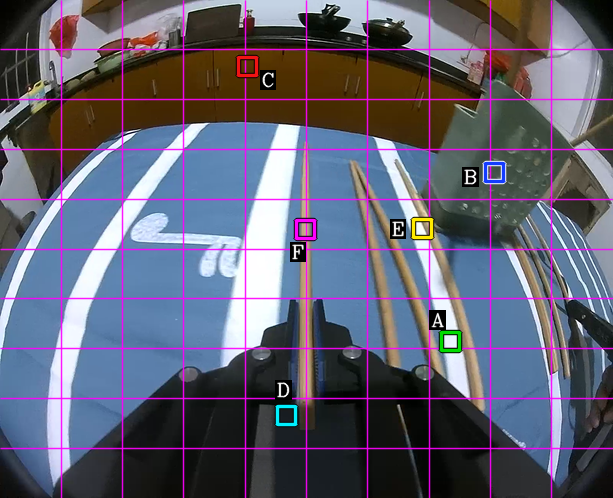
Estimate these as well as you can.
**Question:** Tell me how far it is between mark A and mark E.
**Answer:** Approximately 102 mm

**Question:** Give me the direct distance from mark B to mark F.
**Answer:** Approximately 160 mm

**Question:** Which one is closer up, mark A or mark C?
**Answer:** Mark A

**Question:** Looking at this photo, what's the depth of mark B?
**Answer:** Approximately 135 mm

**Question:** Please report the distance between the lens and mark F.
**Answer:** Approximately 168 mm

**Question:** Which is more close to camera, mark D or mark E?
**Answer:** Mark D

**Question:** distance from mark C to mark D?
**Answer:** Approximately 1372 mm

